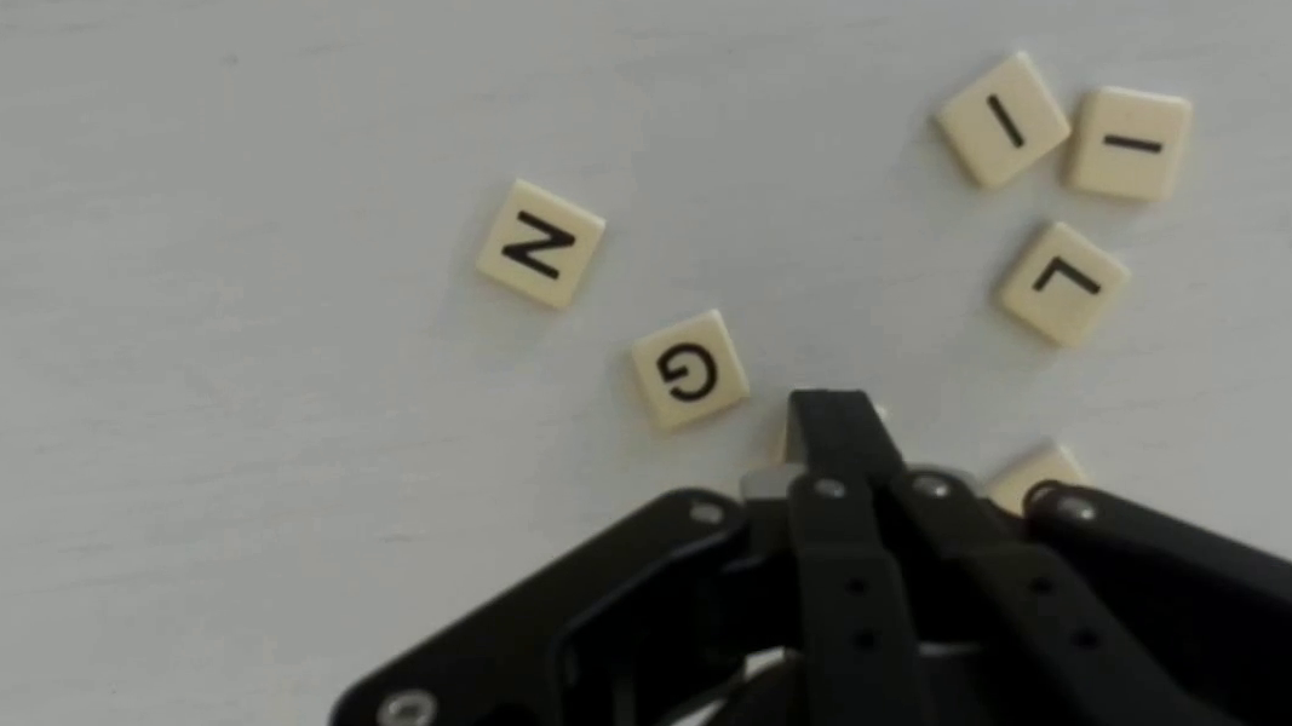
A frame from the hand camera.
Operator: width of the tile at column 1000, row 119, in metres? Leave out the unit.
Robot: 0.019
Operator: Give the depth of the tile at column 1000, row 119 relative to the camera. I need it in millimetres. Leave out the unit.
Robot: 160
